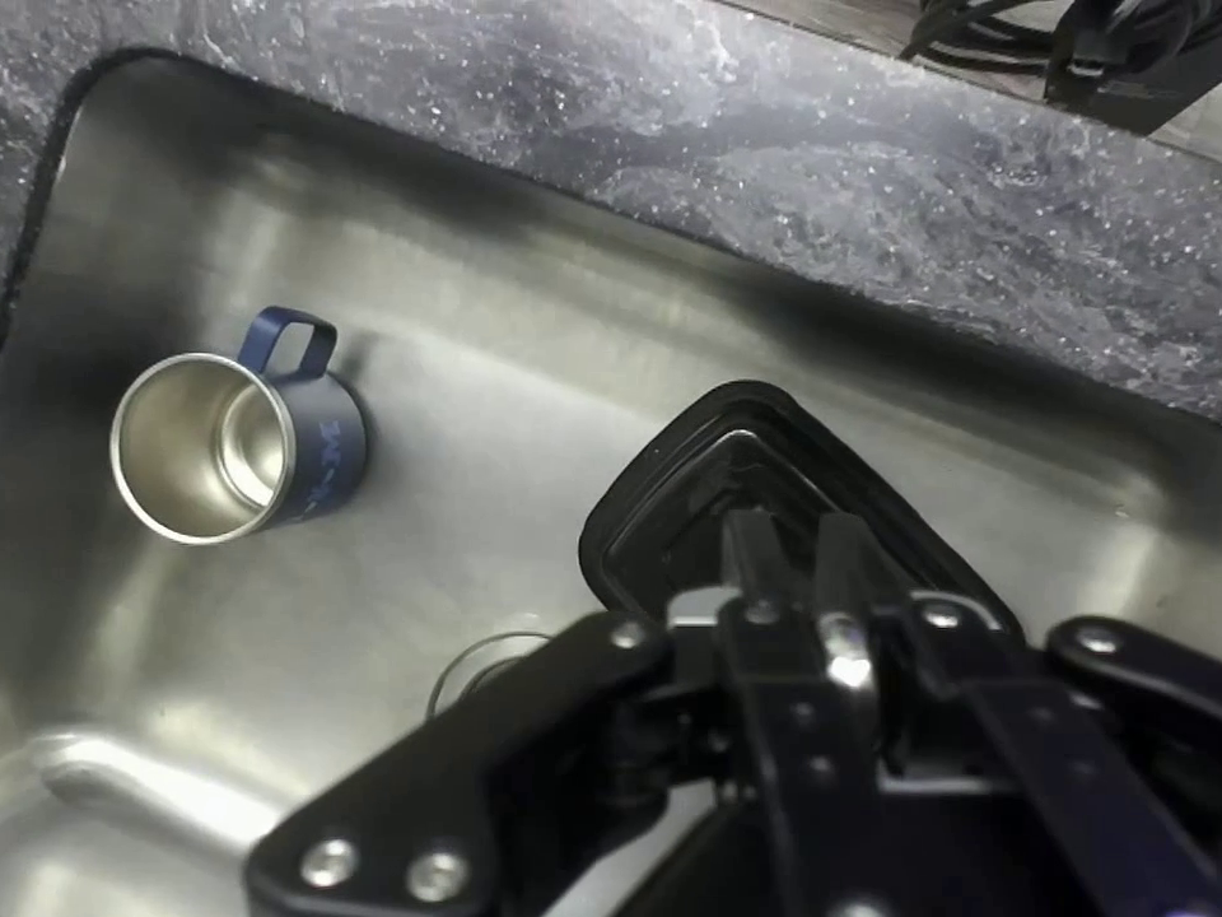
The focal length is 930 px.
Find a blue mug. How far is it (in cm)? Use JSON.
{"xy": [237, 441], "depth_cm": 54.0}
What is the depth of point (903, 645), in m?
0.12
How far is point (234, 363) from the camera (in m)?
0.45
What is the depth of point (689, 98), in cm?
36.0
